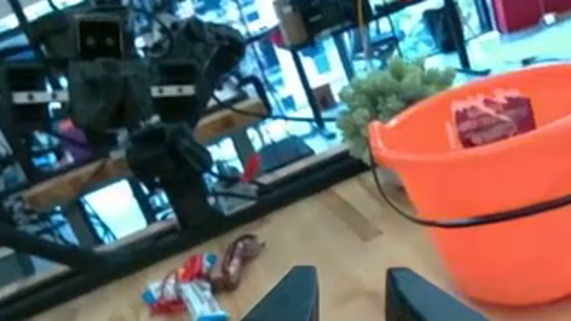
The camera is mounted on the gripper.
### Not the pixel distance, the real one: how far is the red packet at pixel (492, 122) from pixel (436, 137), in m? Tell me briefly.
Approximately 0.047 m.

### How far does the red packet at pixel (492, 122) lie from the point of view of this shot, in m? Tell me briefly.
0.456 m or so.

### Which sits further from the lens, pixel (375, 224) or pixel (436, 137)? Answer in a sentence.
Pixel (375, 224) is farther.

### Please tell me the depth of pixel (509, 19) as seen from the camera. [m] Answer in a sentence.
I'd say 4.264 m.

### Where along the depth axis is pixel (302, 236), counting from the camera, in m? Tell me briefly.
Maybe 0.644 m.

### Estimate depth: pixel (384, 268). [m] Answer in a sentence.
The camera is 0.508 m from pixel (384, 268).

